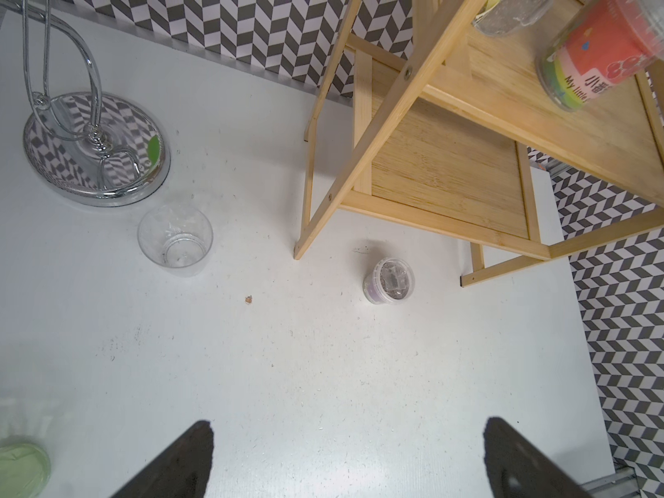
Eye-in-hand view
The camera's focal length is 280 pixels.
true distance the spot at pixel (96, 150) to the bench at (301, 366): 38.3 cm
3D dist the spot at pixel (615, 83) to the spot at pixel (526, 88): 6.3 cm
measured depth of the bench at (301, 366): 39.9 cm
